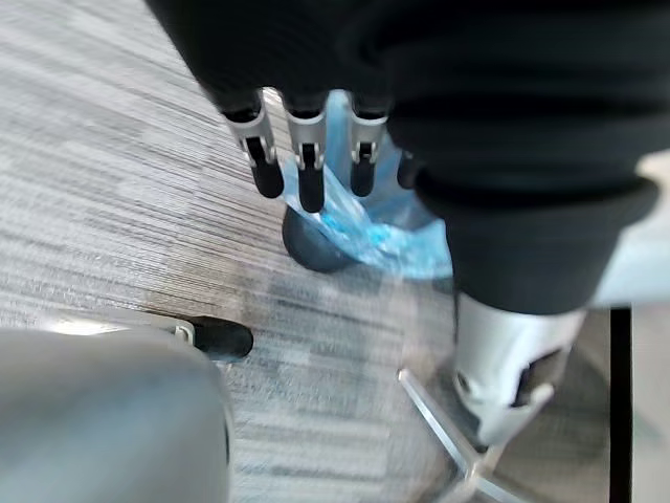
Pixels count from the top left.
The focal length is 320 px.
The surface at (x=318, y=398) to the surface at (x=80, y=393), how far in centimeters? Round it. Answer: 49 cm
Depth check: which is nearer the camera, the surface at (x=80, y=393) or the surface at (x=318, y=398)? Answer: the surface at (x=80, y=393)
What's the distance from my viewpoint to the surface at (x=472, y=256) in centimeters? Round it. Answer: 6 cm
